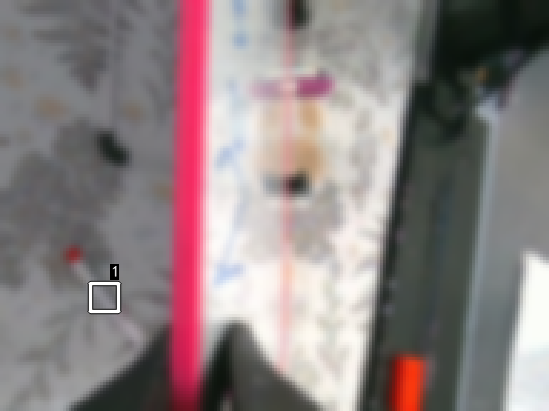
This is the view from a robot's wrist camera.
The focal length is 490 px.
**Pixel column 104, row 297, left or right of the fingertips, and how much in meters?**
0.068 m to the left

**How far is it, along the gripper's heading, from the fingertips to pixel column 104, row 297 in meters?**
~0.117 m

